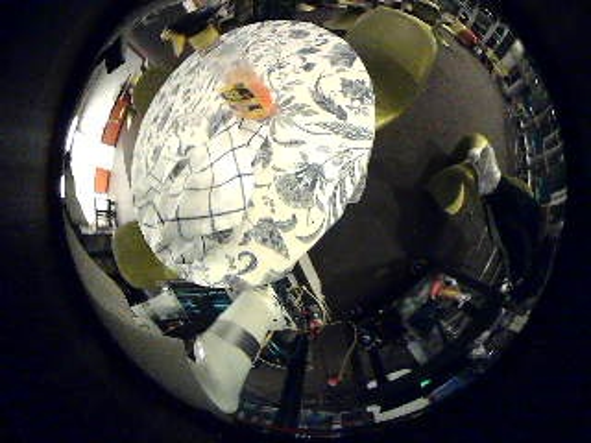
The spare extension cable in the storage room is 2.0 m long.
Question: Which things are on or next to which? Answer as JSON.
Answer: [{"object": "checked cloth", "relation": "on", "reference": "round table"}, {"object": "orange and yellow item", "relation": "on", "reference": "round table"}, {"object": "yellow-green chair", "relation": "next to", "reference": "round table"}]

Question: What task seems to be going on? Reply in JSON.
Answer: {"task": "unclear, possibly handling the checked cloth or the orange and yellow item on the table"}

Question: I'd like the distance from the camera to the dark grid at pixel (213, 185). No need to be exact. Tell me briefly.
Answer: 0.21 metres or so.

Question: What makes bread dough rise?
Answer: Yeast

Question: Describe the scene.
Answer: A fisheye view looks down on a round table with a pale cloth patterned in dark flowers and leaves, with yellow-green chairs around it. An orange and yellow item and a white cloth with dark grid lines lie on the table. The room around it has a dark floor, with wires and equipment near the bottom of the view.

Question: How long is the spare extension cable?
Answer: The spare extension cable is 2.0 m long.

Question: How much distance separates the camera from the round table at pixel (324, 111)? No need to be exact. Tell me briefly.
Answer: Close to 0.25 metres.

